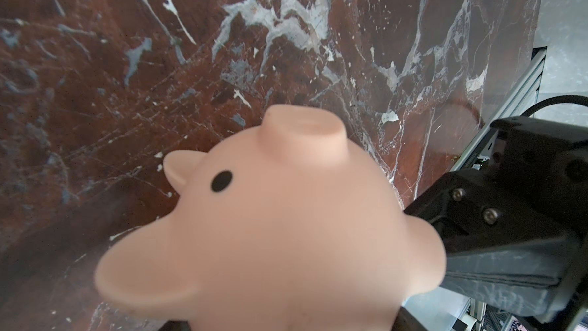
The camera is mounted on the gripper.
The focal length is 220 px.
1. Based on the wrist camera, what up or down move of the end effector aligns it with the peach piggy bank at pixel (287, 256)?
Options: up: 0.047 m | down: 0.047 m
up: 0.047 m
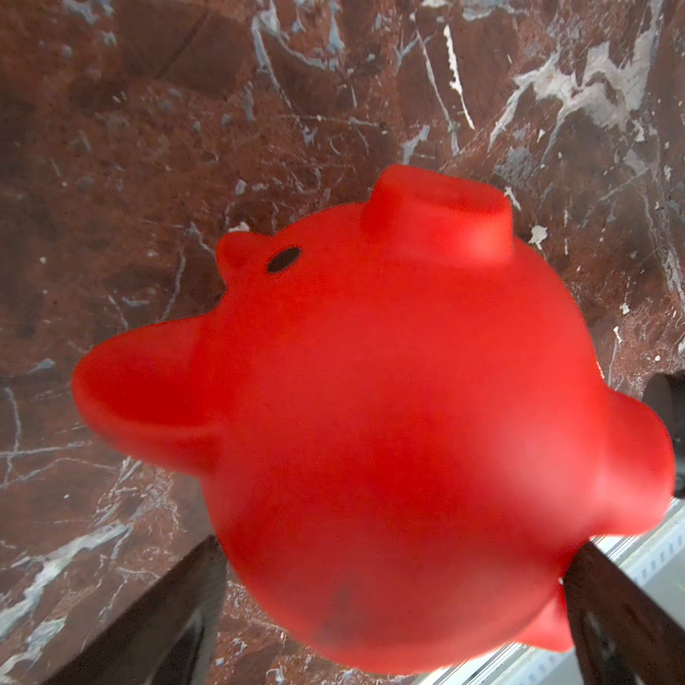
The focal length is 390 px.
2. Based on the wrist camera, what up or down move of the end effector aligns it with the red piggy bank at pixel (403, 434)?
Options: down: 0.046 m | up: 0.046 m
up: 0.046 m
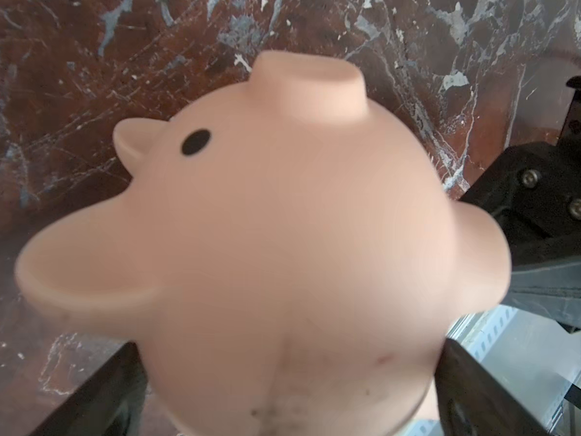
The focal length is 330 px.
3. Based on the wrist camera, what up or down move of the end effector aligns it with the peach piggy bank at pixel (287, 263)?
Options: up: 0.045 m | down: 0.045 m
up: 0.045 m
